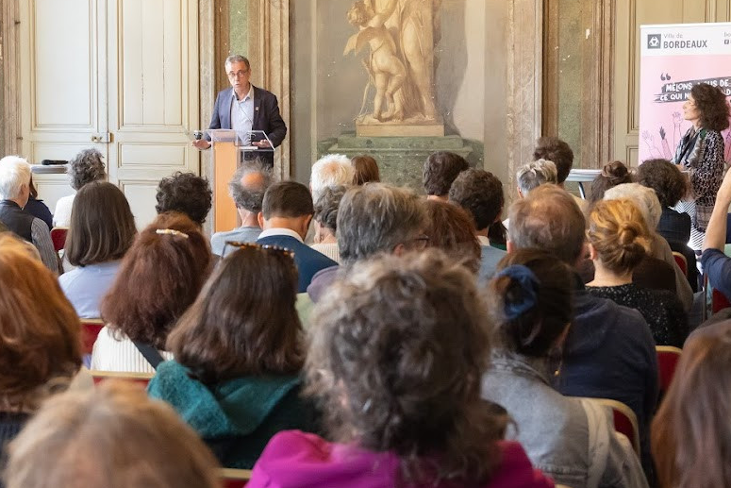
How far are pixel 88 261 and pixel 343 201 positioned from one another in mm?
943

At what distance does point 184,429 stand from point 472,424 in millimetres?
655

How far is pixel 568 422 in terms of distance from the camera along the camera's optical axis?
93.4 inches

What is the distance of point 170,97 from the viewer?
1035 centimetres

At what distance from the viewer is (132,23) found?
10380 mm

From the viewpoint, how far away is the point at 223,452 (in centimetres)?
247

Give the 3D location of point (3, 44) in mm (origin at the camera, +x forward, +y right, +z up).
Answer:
(10468, -3097, 1703)

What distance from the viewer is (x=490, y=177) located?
4.84m

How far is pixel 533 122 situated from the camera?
9.68m

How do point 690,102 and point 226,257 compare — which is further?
point 690,102

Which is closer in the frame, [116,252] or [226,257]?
[226,257]

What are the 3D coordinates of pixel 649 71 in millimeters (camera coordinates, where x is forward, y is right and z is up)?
(8717, 1961, 1196)

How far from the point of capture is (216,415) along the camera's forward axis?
2.43 metres

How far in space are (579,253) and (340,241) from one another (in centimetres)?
73

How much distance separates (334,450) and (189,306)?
1469 mm

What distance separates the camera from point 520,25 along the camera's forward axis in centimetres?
967

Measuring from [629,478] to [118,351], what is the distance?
4.74 feet

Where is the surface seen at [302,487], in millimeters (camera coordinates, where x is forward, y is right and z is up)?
(1776, -90, -347)

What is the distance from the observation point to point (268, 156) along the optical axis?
922 cm

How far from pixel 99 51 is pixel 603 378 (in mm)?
8132

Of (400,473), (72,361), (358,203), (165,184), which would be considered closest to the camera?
(400,473)

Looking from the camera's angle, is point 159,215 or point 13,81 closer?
point 159,215

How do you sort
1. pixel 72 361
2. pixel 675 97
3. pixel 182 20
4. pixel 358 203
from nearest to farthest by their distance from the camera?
pixel 72 361 < pixel 358 203 < pixel 675 97 < pixel 182 20
